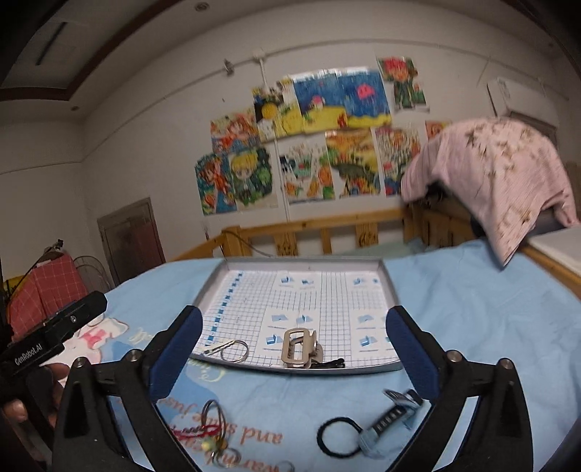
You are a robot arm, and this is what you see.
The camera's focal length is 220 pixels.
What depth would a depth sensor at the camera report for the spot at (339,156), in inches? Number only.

44.3

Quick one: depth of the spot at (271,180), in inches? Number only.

48.4

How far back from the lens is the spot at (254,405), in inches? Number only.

8.8

